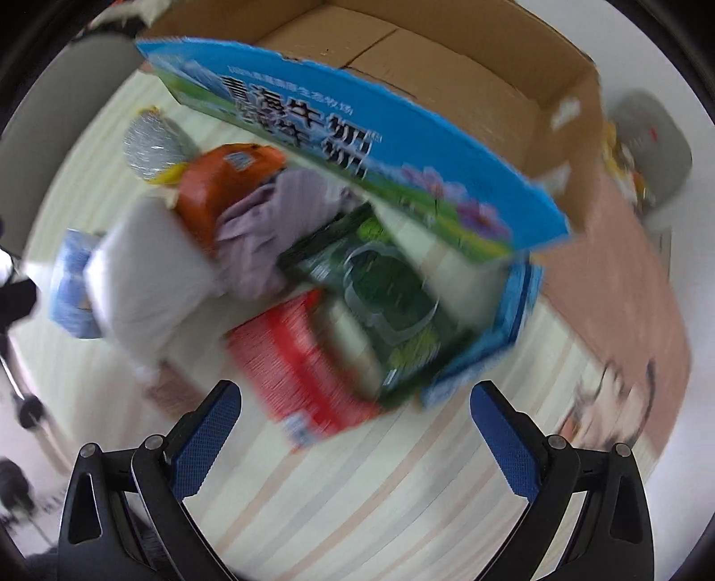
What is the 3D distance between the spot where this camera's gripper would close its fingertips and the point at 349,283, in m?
0.096

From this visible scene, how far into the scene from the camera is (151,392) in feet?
0.648

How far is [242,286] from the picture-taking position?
0.205 m

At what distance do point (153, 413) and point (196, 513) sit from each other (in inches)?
5.00

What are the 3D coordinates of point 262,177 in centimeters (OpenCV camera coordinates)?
(-7.8, -10.3, 20.3)

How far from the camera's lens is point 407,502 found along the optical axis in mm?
218

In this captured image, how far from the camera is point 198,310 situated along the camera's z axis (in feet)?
0.671

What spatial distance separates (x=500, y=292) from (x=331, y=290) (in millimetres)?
153

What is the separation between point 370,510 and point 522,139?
42.8cm

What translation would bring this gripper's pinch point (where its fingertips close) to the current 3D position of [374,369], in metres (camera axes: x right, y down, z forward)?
(0.013, 0.017, 0.087)

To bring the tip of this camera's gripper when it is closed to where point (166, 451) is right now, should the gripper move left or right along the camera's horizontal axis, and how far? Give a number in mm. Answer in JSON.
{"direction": "left", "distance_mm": 58}

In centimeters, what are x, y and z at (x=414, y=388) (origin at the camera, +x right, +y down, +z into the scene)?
(4.8, 7.1, 21.7)

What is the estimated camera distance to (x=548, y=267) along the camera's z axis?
0.774 feet

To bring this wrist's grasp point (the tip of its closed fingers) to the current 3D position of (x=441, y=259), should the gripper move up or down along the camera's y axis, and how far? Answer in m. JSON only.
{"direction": "up", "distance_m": 0.072}

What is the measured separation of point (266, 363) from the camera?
0.205 m

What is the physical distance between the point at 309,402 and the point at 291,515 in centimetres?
13.5

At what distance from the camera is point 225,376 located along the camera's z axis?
20.6cm

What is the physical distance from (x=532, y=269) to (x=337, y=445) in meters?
0.242

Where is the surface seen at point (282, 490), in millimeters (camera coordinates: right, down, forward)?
(-69, 177, 208)

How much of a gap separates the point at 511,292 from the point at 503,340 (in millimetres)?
45

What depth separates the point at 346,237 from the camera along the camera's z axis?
20.9cm

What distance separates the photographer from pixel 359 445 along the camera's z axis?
0.215m
